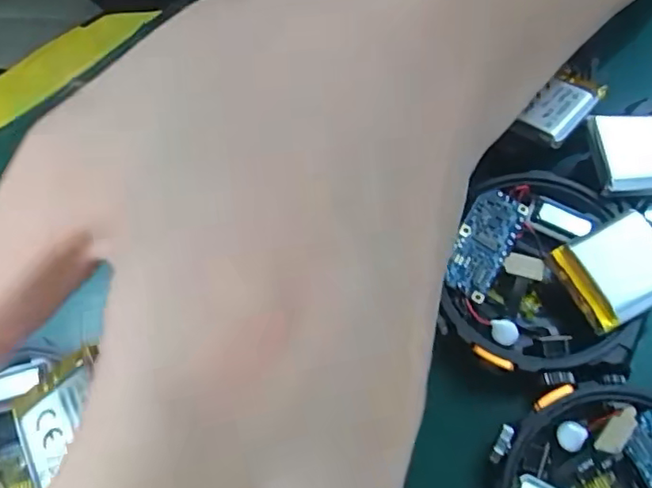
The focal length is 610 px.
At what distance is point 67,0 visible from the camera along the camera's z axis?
25.6cm

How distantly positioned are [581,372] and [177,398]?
0.297 ft

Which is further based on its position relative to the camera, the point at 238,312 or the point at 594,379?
the point at 594,379

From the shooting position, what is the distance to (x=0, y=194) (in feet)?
0.324

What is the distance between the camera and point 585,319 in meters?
0.125

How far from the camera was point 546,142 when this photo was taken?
143mm

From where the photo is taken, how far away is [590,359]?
121mm

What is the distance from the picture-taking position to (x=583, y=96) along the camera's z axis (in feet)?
0.475

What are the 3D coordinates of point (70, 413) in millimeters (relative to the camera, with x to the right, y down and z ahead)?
(-49, 33, 123)

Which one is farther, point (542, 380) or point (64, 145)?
point (542, 380)

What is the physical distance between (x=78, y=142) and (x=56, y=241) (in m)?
0.015

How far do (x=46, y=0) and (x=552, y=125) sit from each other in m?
0.212

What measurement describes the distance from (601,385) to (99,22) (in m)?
0.172

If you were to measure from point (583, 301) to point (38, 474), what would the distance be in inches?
4.55

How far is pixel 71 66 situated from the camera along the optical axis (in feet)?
0.607

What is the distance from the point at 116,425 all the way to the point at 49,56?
0.155 meters

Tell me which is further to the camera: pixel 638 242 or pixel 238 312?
pixel 638 242

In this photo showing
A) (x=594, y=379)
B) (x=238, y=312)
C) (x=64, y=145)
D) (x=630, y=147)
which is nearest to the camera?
(x=238, y=312)

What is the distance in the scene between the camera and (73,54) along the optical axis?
18.7 centimetres

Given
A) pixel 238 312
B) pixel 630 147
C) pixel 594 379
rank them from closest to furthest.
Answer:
pixel 238 312
pixel 594 379
pixel 630 147

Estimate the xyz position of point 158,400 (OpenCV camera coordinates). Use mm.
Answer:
(-17, 16, 63)

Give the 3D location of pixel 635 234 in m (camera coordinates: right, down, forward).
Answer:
(0.073, -0.002, 0.136)

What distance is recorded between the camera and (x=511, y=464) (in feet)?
0.372
